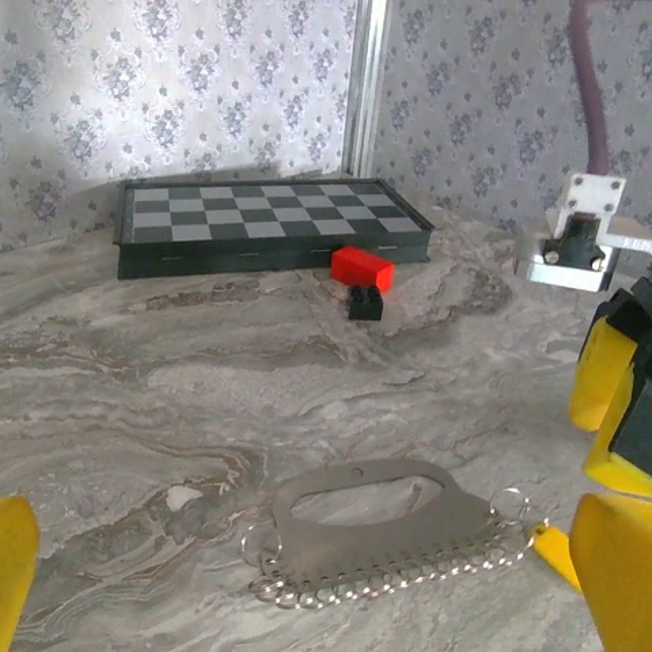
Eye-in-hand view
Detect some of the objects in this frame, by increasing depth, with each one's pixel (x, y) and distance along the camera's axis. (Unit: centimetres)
- metal chainmail scrubber: [302, 565]; 29.7 cm
- black toy brick: [364, 303]; 50.7 cm
- red block: [351, 265]; 56.0 cm
- black chessboard box: [162, 230]; 56.7 cm

